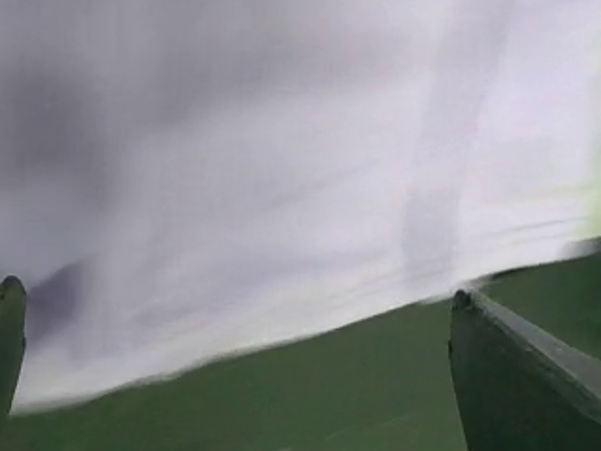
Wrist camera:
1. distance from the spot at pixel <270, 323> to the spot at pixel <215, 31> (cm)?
11.9 centimeters
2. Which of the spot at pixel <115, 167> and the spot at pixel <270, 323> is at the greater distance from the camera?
the spot at pixel <270, 323>
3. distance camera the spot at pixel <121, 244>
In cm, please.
23.7 centimeters
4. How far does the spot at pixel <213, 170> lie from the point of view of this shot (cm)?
24.1 centimeters
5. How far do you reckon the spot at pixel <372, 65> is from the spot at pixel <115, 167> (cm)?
9.7 centimeters
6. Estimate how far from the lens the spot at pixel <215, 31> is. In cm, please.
22.0 centimeters
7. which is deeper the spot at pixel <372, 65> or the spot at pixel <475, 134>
the spot at pixel <475, 134>
